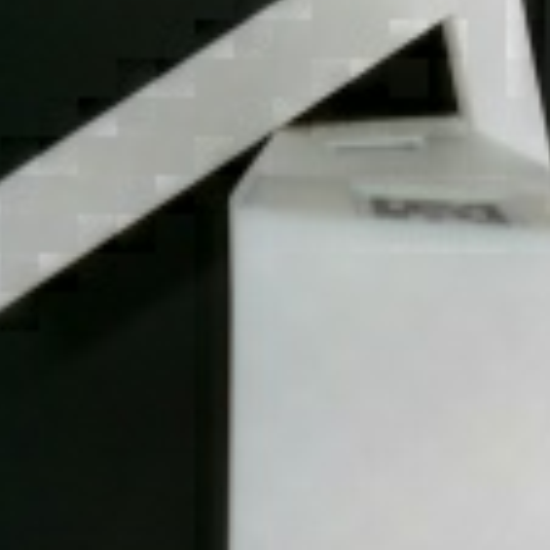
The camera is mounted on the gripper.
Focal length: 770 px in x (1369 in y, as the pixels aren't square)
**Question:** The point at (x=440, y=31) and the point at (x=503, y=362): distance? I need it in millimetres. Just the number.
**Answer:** 170

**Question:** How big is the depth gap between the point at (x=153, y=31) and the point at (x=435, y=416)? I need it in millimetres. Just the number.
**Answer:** 167

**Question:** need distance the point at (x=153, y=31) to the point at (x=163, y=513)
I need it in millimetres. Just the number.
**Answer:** 95

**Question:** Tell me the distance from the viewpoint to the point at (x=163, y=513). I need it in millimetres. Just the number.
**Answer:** 279

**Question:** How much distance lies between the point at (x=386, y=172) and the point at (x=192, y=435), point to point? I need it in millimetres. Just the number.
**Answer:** 150

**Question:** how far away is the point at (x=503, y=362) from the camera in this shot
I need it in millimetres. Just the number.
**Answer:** 96

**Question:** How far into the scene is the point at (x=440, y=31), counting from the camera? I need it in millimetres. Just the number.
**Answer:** 255

